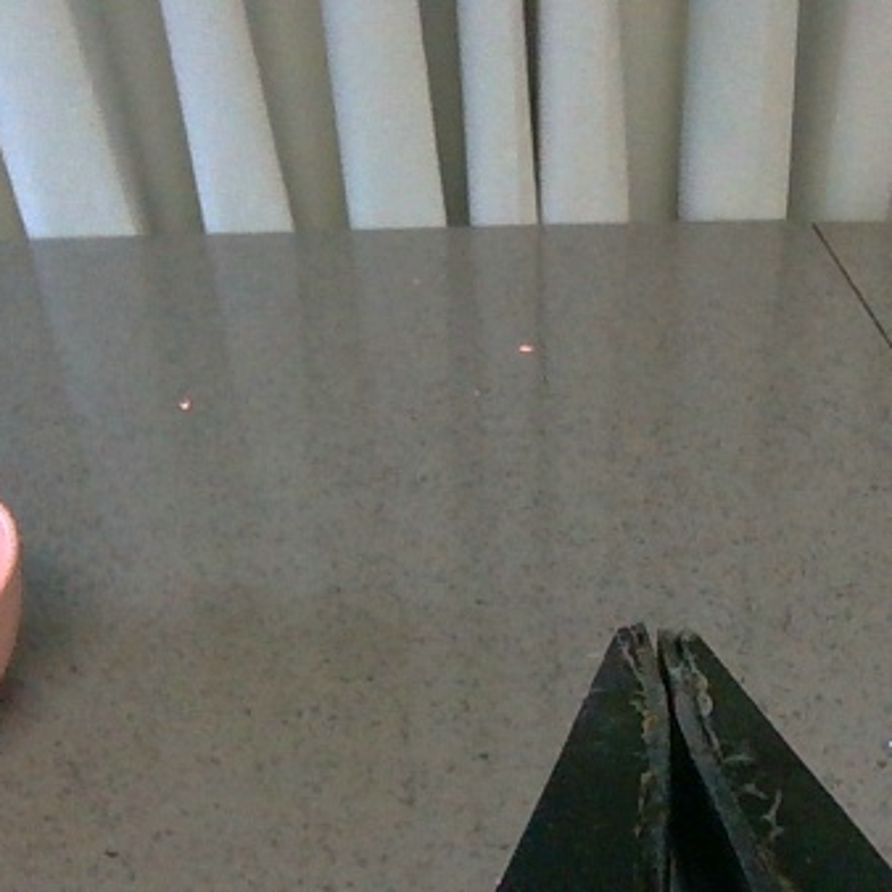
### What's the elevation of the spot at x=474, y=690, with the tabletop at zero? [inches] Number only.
0.0

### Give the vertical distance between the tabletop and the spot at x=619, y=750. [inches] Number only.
7.6

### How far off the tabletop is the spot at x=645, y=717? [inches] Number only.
7.6

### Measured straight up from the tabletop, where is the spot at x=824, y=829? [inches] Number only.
7.7

